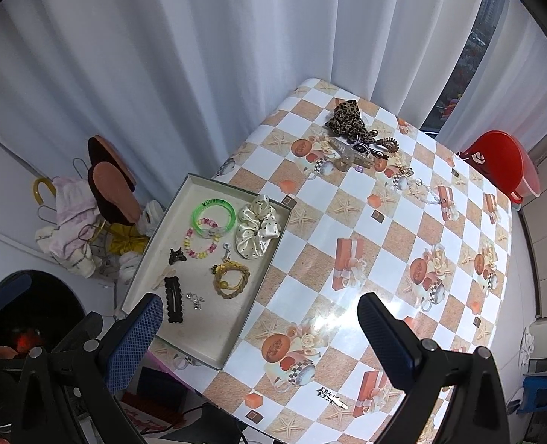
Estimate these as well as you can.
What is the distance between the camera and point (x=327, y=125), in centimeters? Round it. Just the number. 49
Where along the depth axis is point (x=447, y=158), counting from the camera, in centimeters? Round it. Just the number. 49
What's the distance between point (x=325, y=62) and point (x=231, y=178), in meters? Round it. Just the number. 0.43
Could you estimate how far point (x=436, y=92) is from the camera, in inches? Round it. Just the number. 17
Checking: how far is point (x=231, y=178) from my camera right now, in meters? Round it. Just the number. 0.45
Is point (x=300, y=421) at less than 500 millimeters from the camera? Yes.
